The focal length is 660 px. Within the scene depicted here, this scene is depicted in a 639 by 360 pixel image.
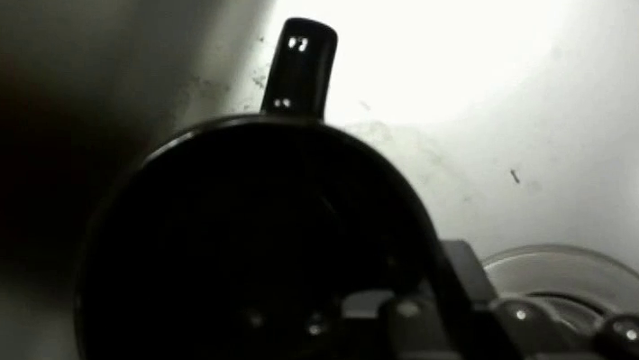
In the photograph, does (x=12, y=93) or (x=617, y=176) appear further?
(x=617, y=176)

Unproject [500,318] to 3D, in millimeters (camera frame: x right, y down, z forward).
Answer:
(37, 28, 134)

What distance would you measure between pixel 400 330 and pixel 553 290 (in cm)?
14.9

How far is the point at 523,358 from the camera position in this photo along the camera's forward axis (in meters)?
0.116

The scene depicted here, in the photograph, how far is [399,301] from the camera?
0.433 feet

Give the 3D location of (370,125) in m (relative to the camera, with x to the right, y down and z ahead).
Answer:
(0.020, -0.021, 0.265)

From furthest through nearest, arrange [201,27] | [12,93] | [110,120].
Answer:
[201,27], [110,120], [12,93]

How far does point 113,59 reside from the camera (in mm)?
230

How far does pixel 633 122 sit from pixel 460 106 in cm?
6.8

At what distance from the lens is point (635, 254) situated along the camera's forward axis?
25.9 cm

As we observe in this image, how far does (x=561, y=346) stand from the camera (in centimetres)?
11.5

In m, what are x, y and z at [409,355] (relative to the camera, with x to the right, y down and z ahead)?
(0.014, 0.028, 0.104)

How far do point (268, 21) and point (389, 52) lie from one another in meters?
0.051

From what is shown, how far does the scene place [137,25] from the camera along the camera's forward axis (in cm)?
23.7

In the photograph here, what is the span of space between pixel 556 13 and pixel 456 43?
1.65 inches

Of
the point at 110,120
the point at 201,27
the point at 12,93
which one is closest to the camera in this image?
the point at 12,93

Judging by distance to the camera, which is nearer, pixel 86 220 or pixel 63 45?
pixel 63 45

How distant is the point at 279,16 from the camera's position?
27.1cm

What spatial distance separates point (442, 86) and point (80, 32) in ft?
0.455

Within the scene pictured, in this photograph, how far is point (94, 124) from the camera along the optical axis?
22.9cm

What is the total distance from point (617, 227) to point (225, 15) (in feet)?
0.574

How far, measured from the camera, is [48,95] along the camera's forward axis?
0.198 meters
